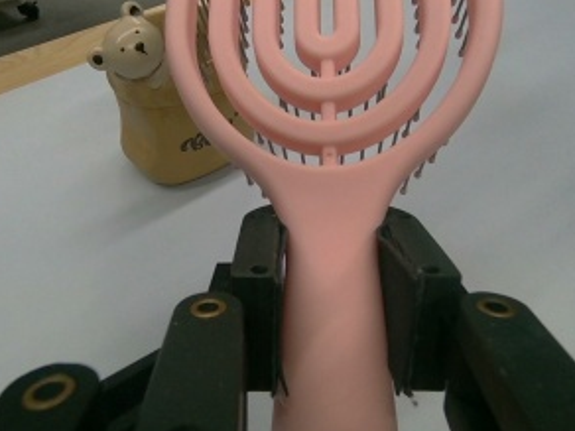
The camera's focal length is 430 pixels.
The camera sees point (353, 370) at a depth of 2.8 inches.
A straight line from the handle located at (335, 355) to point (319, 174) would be 1.3 inches long.
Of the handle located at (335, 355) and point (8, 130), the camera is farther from point (8, 130).
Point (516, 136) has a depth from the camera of 11.5 inches.
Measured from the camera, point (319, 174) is 3.2 inches away.
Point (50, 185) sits 10.6 inches from the camera.
